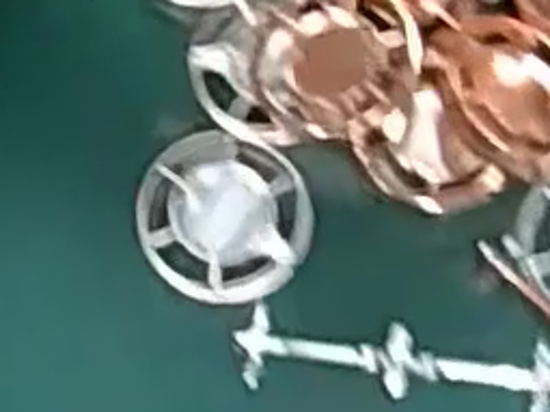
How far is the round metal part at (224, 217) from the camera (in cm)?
31.7
